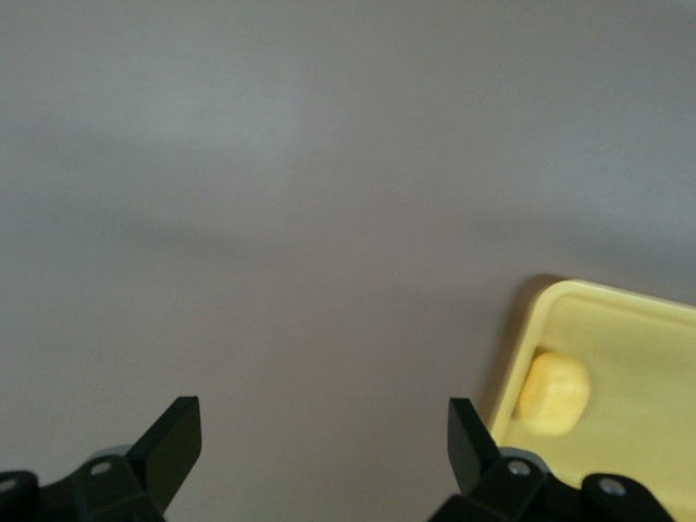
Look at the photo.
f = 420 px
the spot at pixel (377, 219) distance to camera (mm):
465
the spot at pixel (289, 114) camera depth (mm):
455
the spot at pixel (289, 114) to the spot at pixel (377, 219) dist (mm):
148
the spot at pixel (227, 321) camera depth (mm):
518
